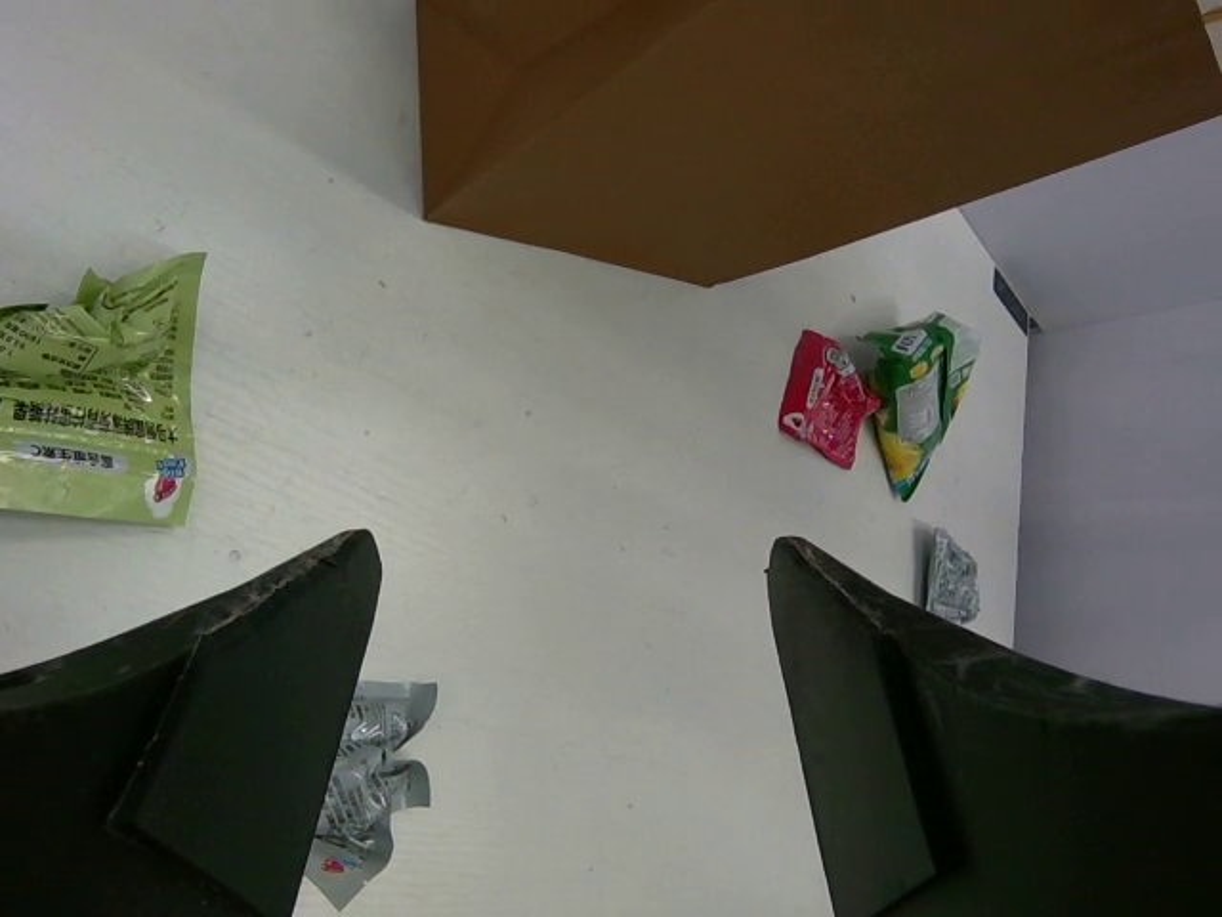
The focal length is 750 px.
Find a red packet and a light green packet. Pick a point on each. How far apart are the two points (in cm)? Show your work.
Red packet: at (825, 405), depth ≈ 54.6 cm
Light green packet: at (96, 371), depth ≈ 24.3 cm
Offset in the image plane ≈ 33.1 cm
Depth offset = 54.6 − 24.3 = 30.3 cm
Total distance = √(offset in the image plane² + depth offset²) = √(33.1² + 30.3²) = 44.9 cm
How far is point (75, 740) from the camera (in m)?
0.065
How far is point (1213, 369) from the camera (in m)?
0.804
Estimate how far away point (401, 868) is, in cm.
31.6
